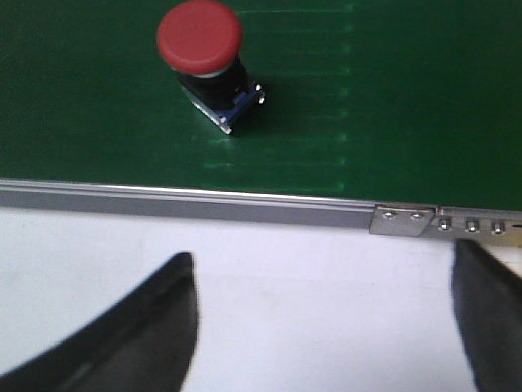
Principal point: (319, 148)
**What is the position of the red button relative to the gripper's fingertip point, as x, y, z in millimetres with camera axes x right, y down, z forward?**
[-55, -82, 99]

